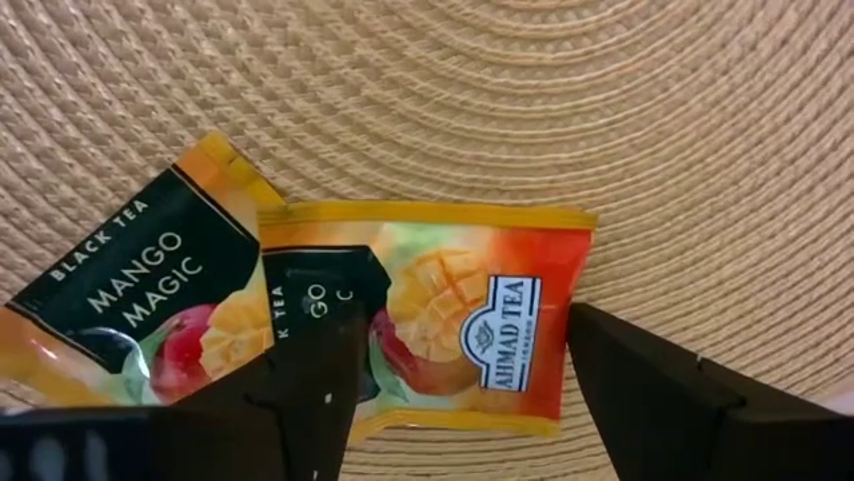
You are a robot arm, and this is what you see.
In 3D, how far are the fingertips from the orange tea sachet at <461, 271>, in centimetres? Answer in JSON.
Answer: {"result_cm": 1.4}
